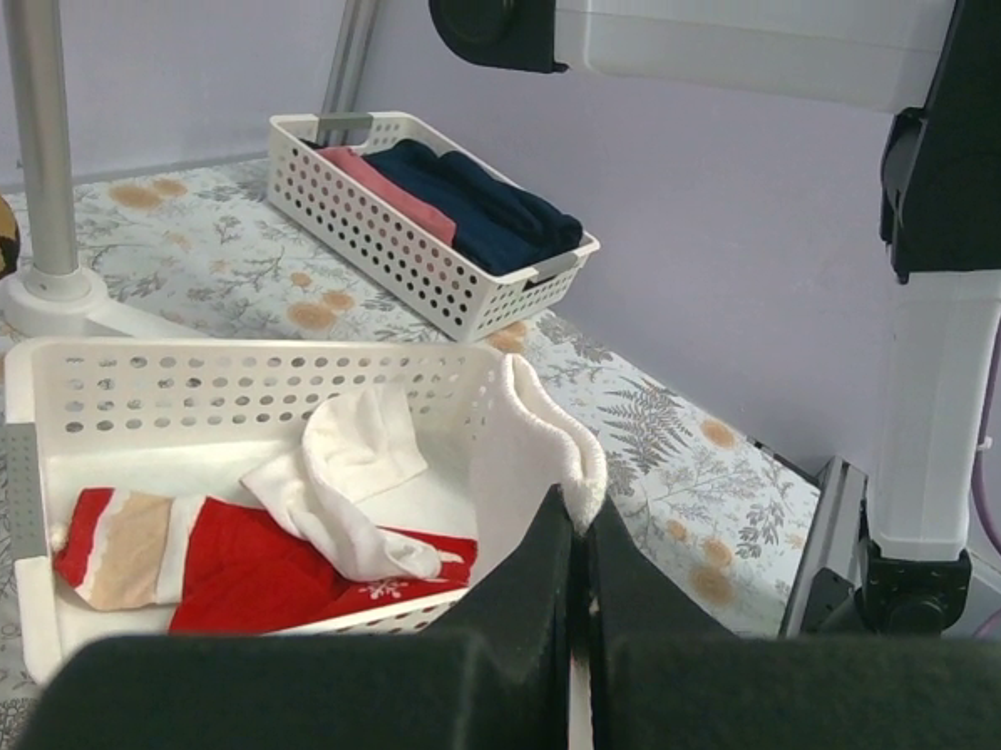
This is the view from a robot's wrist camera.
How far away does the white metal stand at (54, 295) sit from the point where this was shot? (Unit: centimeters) Approx. 47.3 cm.
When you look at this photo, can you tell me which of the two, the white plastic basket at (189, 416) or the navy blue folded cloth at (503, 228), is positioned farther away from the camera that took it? The navy blue folded cloth.
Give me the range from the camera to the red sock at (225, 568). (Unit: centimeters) Approx. 39.5 cm.
